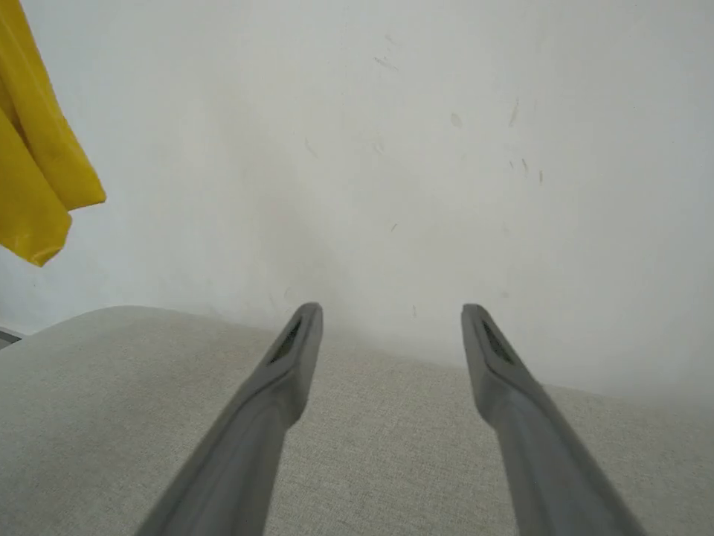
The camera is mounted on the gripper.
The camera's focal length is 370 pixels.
Checking: how far is point column 450, row 429 from my camera right now (centimeters)?
That's 31 cm.

Find out if point column 419, row 434 is farther than 20 cm from the camera
True or false?
True

which one closer to camera, point column 103, row 462 or point column 94, row 413?
Point column 103, row 462 sits closer.

Is it more than 9 cm from the camera to point column 210, row 472? True or false?
False

Which is the more distant of point column 161, row 71 and point column 59, row 462?
That's point column 161, row 71.

How long would a straight line from point column 419, row 434 to point column 103, row 462 be (centimeters)?
My estimate is 25 cm.

How far is it from point column 59, row 462 over to point column 94, row 413 (centimeters)?
Close to 6 cm.

Compute the norm of the vector from point column 210, row 472 to point column 450, row 429. (Unit: centimeters)
Around 29 cm, point to point.

